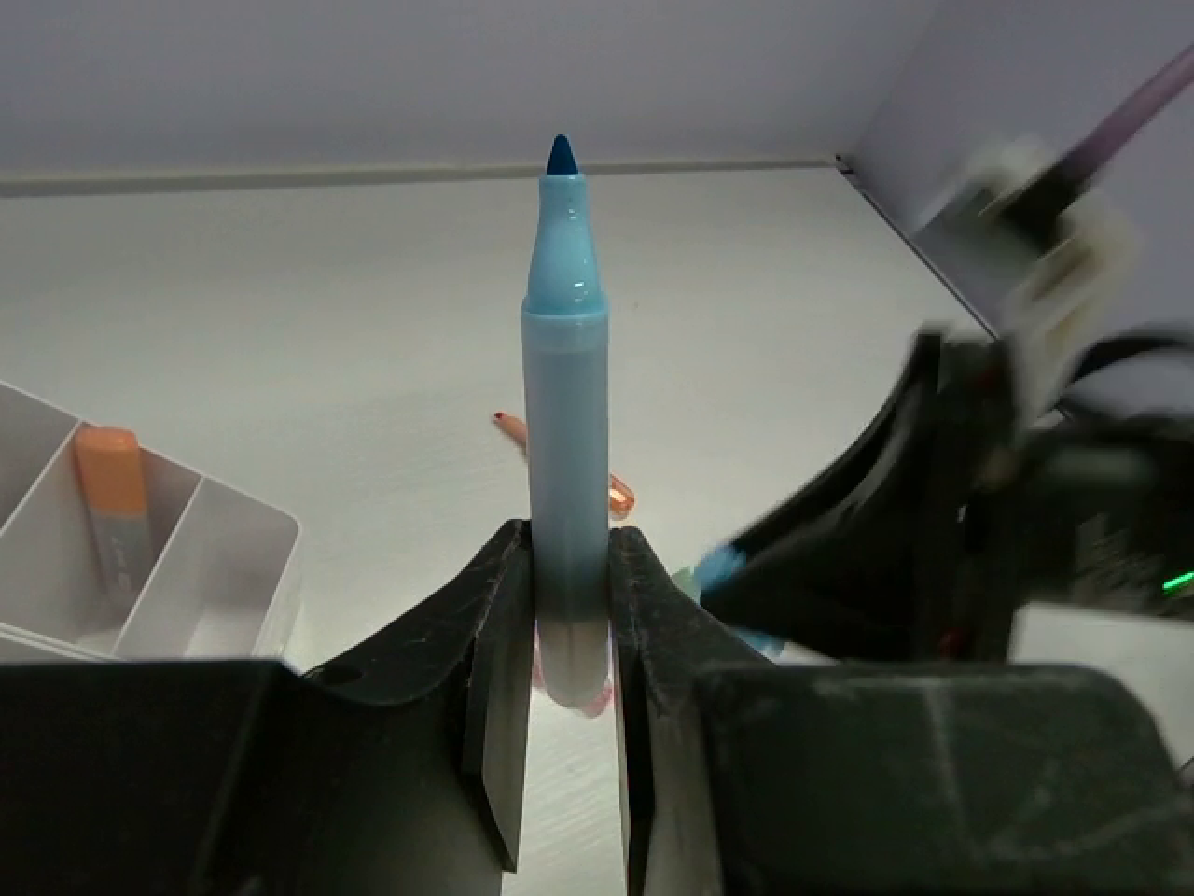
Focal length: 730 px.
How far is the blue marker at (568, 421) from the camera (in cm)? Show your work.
Real span ≈ 1.3 cm
Endpoints: (528, 422), (606, 421)
Span in the image = sqrt((606 - 528)^2 + (422 - 421)^2) = 78 px
Distance = focal length * real span / span in the image = 730 * 1.3 / 78 = 12.2 cm
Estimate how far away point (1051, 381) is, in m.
0.20
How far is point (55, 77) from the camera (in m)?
0.51
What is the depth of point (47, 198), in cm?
52.0
